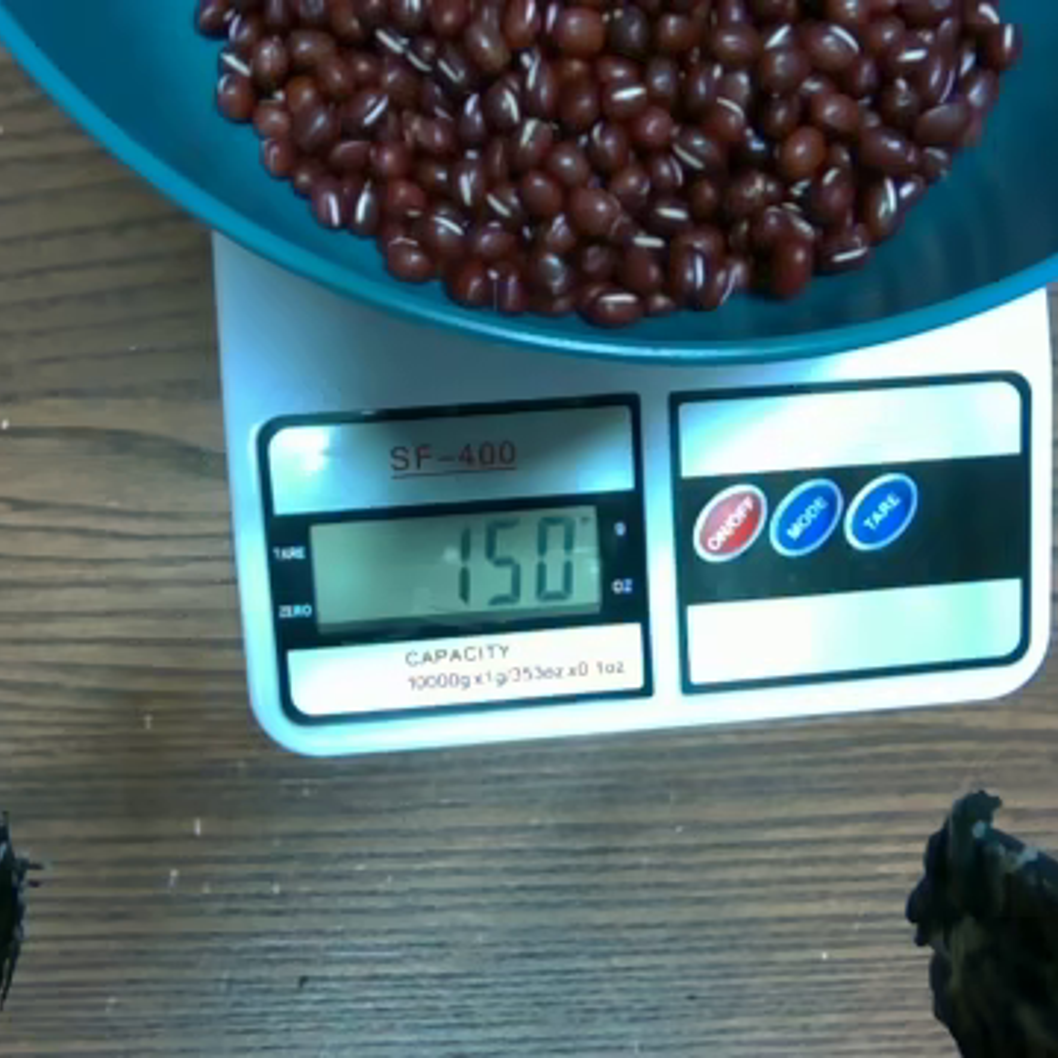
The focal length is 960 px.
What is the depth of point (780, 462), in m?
0.175
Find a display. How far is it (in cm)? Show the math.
Pixel: (486, 568)
Edges: (316, 578), (598, 560)
Size in the image = √((598 − 316)² + (578 − 560)²) = 283 px
True size ≈ 5.1 cm
Depth = focal length × true size / size in the image = 960 × 5.1 / 283 = 17.3 cm
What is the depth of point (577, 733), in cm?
17.9
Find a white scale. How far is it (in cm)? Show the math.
Pixel: (571, 545)
Edges: (233, 496), (1050, 496)
Size in the image = 1050 − 233 = 817 px
True size ≈ 15.1 cm
Depth = focal length × true size / size in the image = 960 × 15.1 / 817 = 17.7 cm
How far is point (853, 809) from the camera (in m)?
0.195
